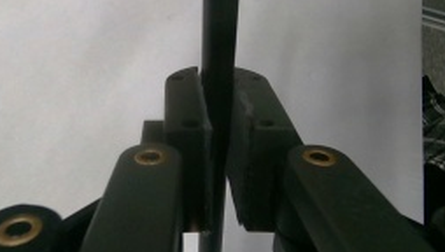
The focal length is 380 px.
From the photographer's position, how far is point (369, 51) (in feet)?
0.80

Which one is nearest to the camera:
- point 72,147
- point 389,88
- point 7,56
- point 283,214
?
point 283,214

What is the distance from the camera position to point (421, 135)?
21.6 centimetres

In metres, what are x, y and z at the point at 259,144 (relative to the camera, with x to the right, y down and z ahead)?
(0.008, 0.004, 0.087)

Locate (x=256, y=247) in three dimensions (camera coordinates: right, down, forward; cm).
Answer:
(1.5, 5.4, 16.9)

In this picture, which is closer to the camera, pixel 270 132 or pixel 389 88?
pixel 270 132

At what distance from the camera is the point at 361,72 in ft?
0.77

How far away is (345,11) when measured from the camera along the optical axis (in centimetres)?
26.0

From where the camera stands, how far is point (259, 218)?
0.301 ft

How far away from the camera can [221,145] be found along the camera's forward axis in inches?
4.15

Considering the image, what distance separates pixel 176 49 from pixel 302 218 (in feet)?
0.54

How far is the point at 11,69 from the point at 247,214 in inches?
6.66

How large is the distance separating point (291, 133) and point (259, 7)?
0.590 ft

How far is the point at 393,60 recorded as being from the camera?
0.24m

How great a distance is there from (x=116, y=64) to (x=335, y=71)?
0.417ft

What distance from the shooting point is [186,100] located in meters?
0.10

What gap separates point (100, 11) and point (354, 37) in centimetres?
15.9

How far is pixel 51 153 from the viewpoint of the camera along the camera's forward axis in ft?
0.58

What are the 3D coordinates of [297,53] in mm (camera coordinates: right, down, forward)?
(44, -43, 234)

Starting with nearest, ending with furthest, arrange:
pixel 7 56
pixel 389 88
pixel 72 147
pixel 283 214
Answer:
pixel 283 214, pixel 72 147, pixel 7 56, pixel 389 88

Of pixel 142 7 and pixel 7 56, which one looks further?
pixel 142 7

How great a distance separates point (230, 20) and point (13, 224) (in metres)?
0.07

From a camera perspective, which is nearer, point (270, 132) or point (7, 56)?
point (270, 132)
